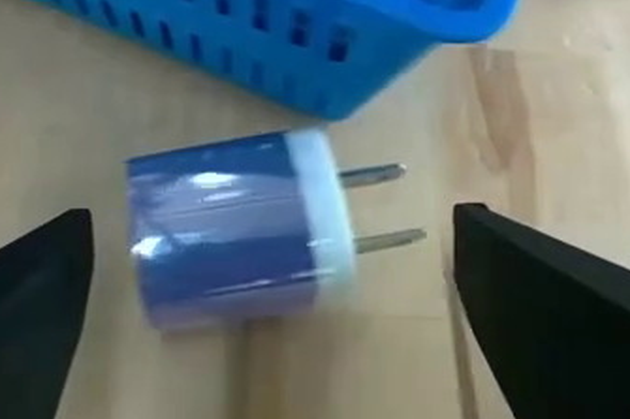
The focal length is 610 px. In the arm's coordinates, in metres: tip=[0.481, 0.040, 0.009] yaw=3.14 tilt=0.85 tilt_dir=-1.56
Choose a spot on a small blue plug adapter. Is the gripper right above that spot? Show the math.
Small blue plug adapter: pixel (236, 233)
Spot straight below the gripper: (287, 239)
Gap right in the picture ~ -0.010 m
Gap up in the picture ~ -0.003 m
Picture right, in the arm's axes = (cos(yaw), sin(yaw)) = (cos(3.14), sin(3.14)) = (-1.000, 0.002)
Picture up, in the arm's axes = (-sin(yaw), cos(yaw)) = (-0.002, -1.000)
Move = gap right * picture right + gap up * picture up = -0.010 * (-1.000, 0.002) + (-0.003) * (-0.002, -1.000) = (0.010, 0.003) m
Target = tip + move = (0.481, 0.040) + (0.010, 0.003) = (0.491, 0.043) m
Length of the move = sqrt(0.010**2 + 0.003**2) = 0.010 m
Lined up (within 0.02 m)? 0.010 < 0.02, so yes
